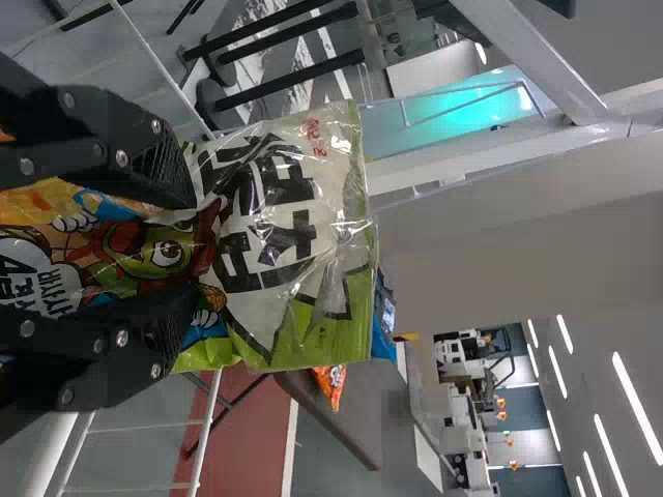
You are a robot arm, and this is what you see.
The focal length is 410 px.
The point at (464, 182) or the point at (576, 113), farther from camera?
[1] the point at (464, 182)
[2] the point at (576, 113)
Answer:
[1] the point at (464, 182)
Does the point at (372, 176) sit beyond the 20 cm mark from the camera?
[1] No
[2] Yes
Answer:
[2] Yes
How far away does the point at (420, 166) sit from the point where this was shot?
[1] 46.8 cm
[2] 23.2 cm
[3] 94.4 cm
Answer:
[2] 23.2 cm
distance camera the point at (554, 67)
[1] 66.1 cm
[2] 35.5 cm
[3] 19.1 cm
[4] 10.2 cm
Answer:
[3] 19.1 cm
